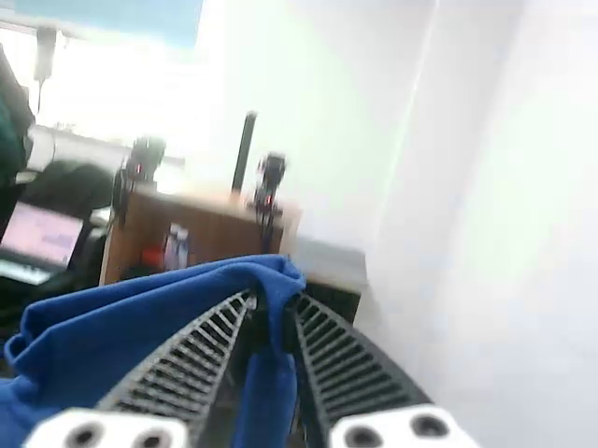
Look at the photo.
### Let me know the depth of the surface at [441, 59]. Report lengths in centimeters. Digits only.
196.3

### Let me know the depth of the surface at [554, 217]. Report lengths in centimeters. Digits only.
127.2

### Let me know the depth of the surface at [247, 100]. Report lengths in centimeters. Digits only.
220.2

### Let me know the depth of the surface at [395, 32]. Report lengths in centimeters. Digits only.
204.9

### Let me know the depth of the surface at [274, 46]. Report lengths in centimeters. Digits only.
213.5

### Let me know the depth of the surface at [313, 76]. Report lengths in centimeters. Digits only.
213.4

